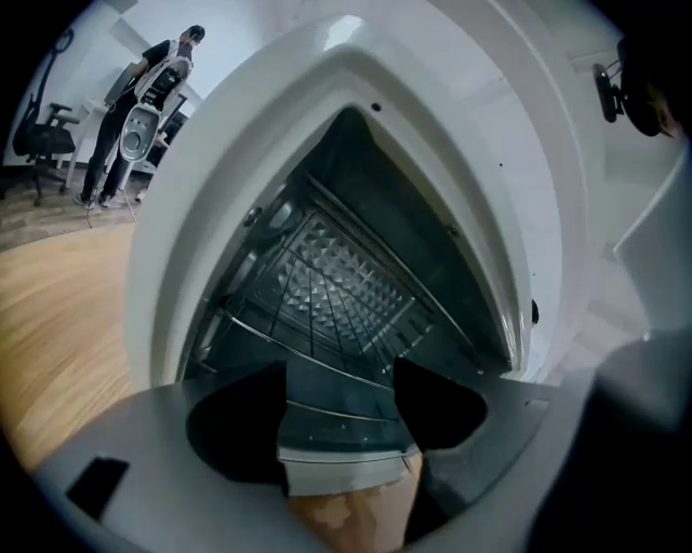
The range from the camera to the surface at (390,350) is 34.2 centimeters.
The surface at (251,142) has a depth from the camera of 3.0 centimeters.
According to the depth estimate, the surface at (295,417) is 15.2 centimeters from the camera.
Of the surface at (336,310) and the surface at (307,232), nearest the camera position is the surface at (307,232).
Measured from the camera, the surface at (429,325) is 30.0 centimeters away.
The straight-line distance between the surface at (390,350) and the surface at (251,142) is 39.0 centimeters.
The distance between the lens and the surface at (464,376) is 19.6 centimeters.
